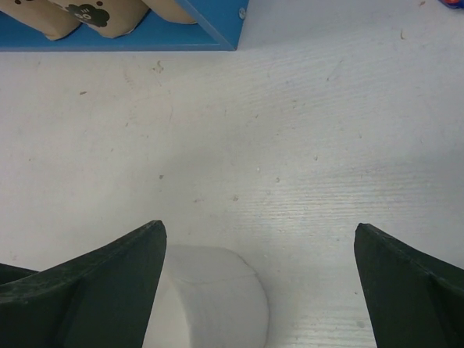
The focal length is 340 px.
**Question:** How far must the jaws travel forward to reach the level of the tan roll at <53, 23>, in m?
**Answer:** Approx. 0.338 m.

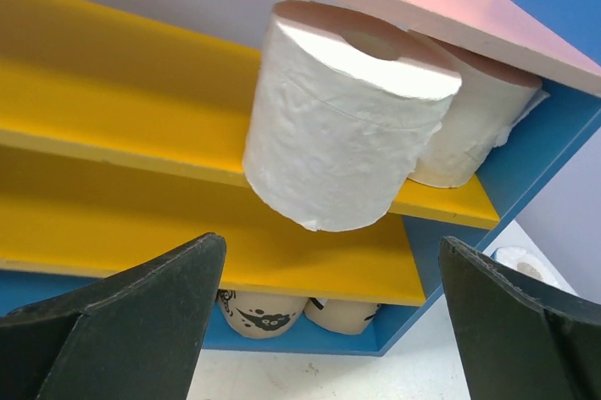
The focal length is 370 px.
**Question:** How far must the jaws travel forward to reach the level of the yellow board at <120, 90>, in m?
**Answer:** Approx. 0.144 m.

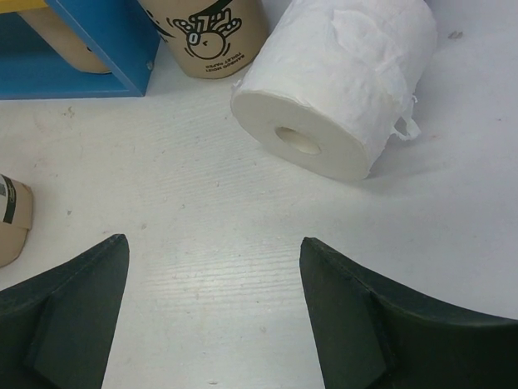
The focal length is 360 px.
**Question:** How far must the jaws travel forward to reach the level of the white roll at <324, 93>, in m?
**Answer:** Approx. 0.099 m.

